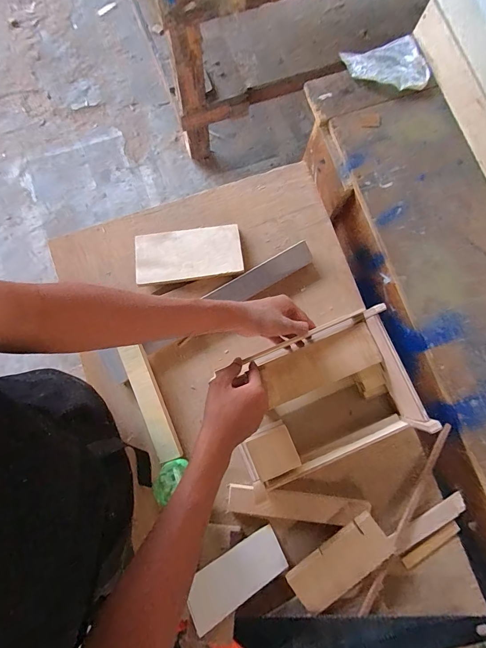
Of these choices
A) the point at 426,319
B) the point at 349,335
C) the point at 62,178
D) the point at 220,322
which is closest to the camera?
the point at 220,322

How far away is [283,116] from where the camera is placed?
145.9 cm

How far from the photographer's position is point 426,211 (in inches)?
25.85

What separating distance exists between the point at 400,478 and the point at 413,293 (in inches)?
12.79

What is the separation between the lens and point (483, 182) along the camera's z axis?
650 mm

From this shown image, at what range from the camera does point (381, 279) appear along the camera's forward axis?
0.684 meters

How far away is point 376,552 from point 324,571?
87mm

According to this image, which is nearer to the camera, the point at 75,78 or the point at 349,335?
the point at 349,335

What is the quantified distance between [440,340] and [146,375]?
52.7cm

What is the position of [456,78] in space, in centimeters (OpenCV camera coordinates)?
(40.9, -47.0, 65.1)

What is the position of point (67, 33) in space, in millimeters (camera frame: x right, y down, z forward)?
(-823, -1363, 1588)

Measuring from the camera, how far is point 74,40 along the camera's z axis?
1593 millimetres

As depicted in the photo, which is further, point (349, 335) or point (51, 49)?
point (51, 49)

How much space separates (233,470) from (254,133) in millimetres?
1416

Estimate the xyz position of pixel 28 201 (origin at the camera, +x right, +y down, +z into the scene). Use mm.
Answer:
(-935, -535, 1478)

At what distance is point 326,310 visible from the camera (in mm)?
638

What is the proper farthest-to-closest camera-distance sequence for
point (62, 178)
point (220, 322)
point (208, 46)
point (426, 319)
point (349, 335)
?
1. point (62, 178)
2. point (208, 46)
3. point (426, 319)
4. point (349, 335)
5. point (220, 322)

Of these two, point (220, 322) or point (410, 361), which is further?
point (410, 361)

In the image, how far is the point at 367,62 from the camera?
2.231 ft

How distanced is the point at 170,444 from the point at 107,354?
0.190 metres

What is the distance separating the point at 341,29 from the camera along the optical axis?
5.251 ft

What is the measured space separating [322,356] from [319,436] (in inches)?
5.60

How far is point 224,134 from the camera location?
1.480m
